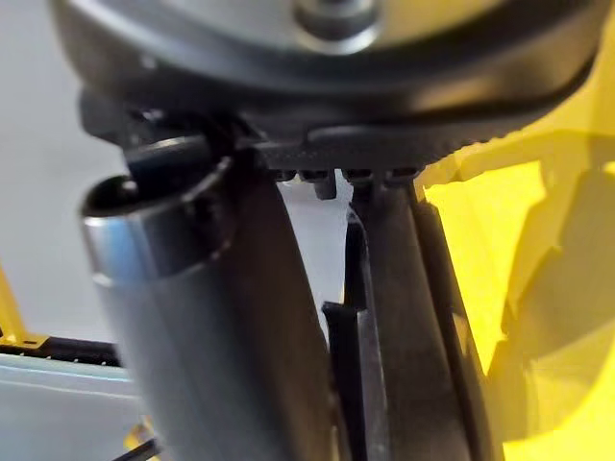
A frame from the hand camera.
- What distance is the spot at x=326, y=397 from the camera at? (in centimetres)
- 6.5 centimetres
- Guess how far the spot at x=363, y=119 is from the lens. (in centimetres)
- 5.5 centimetres
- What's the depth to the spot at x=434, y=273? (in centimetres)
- 9.2 centimetres
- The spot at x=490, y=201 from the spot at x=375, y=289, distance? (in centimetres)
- 5.6 centimetres
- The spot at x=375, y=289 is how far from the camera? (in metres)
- 0.076 metres
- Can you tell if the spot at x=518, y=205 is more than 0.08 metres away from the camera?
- yes
